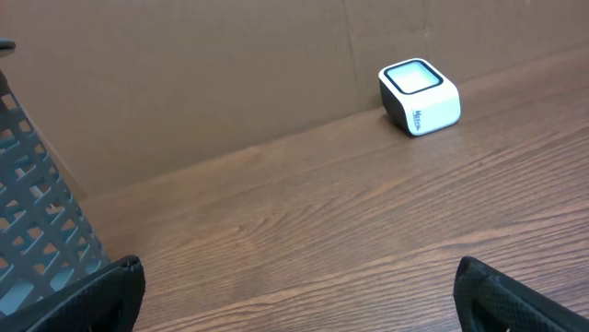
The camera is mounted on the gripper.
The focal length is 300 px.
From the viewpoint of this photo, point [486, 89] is 54cm away.
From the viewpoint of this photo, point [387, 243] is 31cm away.
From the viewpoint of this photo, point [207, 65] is 55cm away.
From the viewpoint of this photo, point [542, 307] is 6cm away.
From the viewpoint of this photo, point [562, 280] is 23cm away.
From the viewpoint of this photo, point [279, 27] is 53cm away.
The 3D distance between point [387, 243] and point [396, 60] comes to 40cm.
